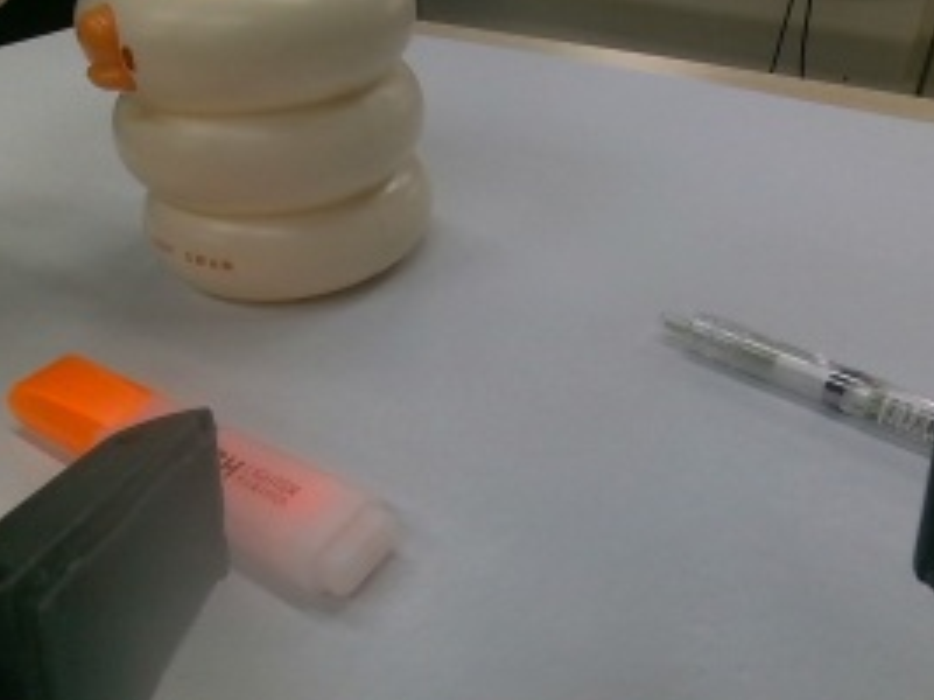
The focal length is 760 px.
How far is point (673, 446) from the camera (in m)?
0.199
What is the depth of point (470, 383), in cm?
22.2
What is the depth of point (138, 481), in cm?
6.8
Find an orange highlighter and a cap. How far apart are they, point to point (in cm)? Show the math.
Orange highlighter: pixel (313, 530), depth ≈ 16.3 cm
Cap: pixel (75, 400), depth ≈ 19.7 cm
Difference in the image plane ≈ 7.6 cm
Depth difference = 19.7 - 16.3 = 3.4 cm
Straight-line distance = √(difference in the image plane² + depth difference²) = √(7.6² + 3.4²) = 8.3 cm
